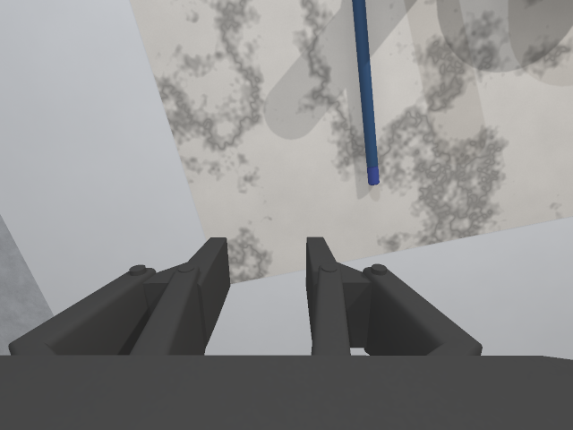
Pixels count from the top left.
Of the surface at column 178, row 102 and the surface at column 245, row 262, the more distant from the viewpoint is the surface at column 245, row 262.
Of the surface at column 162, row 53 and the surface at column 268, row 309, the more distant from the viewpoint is the surface at column 268, row 309.
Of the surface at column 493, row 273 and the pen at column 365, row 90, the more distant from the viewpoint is the surface at column 493, row 273.
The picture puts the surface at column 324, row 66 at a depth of 20 cm.
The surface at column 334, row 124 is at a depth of 21 cm.
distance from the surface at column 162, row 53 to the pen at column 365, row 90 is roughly 14 cm
